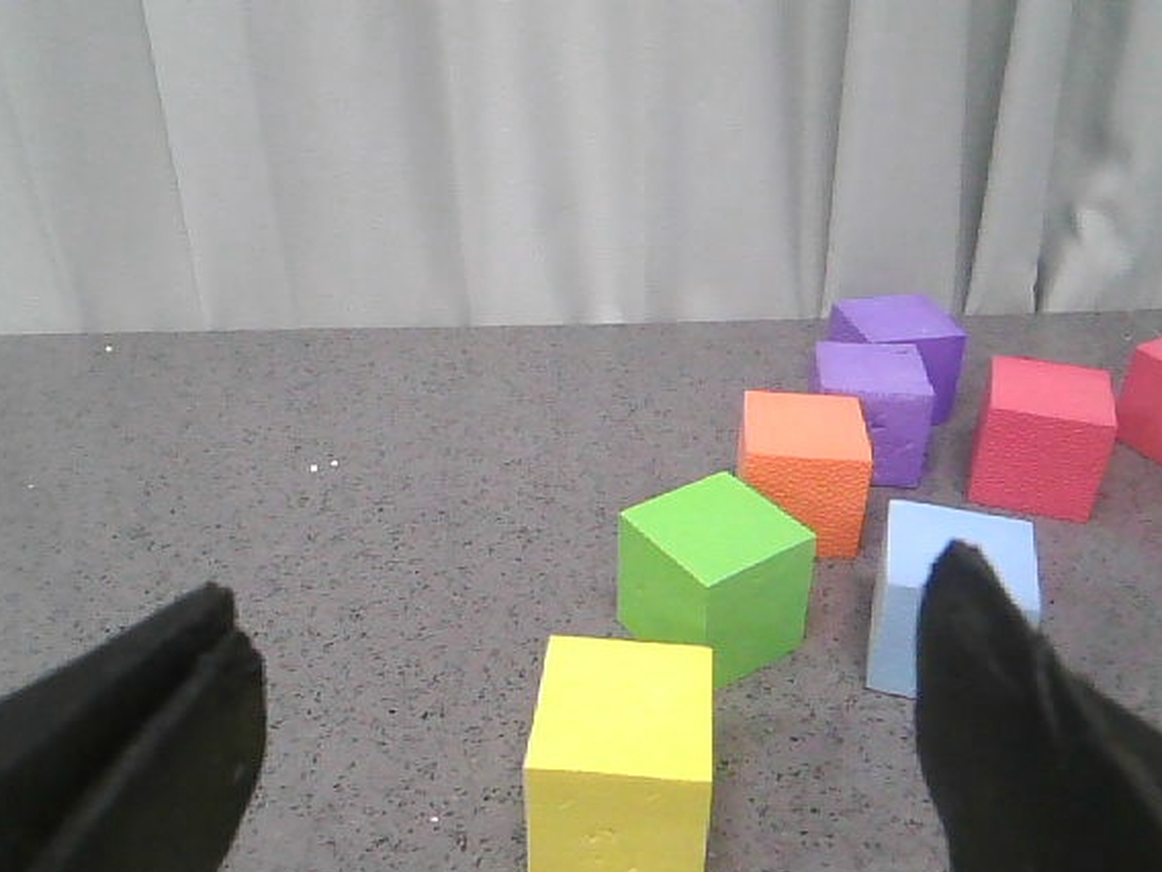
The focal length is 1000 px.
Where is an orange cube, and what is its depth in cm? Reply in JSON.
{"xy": [805, 445], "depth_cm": 48.4}
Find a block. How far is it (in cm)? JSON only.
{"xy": [618, 756], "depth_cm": 32.1}
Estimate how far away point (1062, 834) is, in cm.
7.9
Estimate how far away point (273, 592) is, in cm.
48.1
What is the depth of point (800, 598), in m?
0.434
